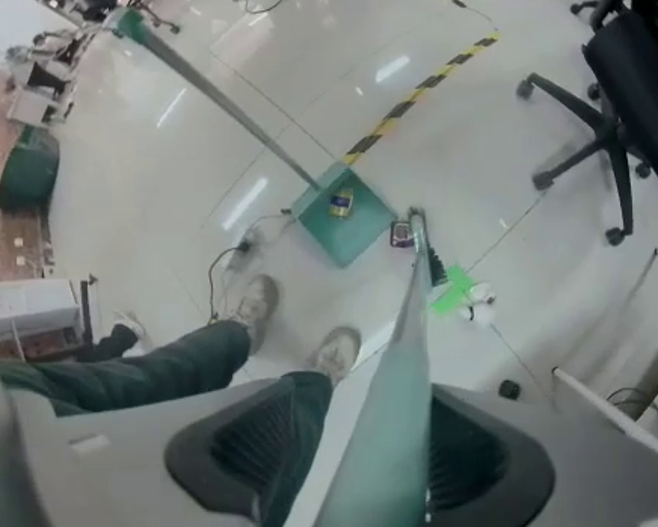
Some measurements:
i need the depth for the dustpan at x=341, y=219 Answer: Close to 727 mm.
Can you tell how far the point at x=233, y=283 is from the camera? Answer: I'd say 861 mm.
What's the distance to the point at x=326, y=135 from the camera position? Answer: The camera is 751 mm from the point at x=326, y=135.
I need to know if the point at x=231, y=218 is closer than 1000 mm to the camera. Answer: Yes
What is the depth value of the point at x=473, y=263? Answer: I'd estimate 619 mm.
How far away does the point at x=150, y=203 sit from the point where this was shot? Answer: I'd estimate 1022 mm.
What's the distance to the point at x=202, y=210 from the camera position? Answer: It's roughly 906 mm from the lens.
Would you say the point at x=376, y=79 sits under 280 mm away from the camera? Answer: No
